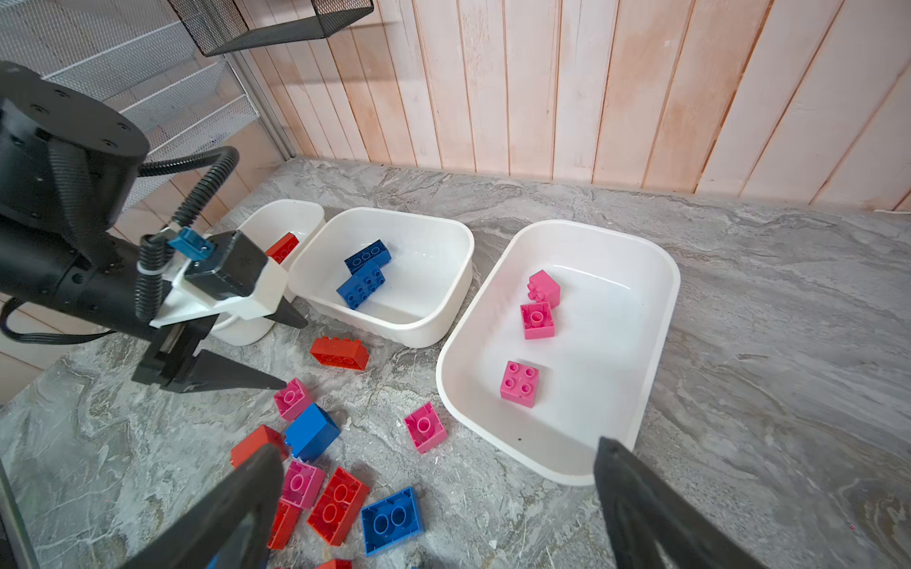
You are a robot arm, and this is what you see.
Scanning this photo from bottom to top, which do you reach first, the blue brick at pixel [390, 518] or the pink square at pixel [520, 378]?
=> the blue brick
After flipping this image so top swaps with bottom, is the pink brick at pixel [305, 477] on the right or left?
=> left
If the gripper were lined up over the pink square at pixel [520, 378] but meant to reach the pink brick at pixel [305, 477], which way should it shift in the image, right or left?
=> left
